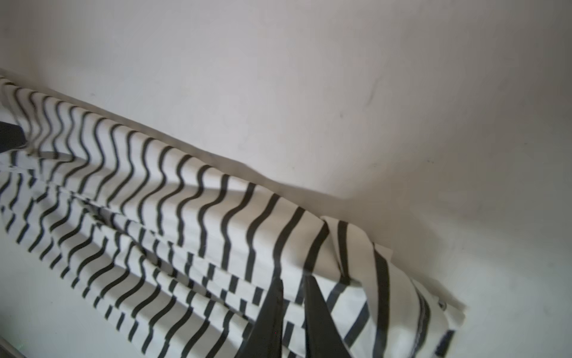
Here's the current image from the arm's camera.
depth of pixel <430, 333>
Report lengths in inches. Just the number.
3.5
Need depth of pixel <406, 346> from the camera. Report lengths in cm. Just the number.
8.6
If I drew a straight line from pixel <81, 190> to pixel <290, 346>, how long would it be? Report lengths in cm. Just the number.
21.3
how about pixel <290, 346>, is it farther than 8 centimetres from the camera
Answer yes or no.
yes
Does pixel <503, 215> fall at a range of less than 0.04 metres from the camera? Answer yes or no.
no
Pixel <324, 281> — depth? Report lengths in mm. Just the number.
100
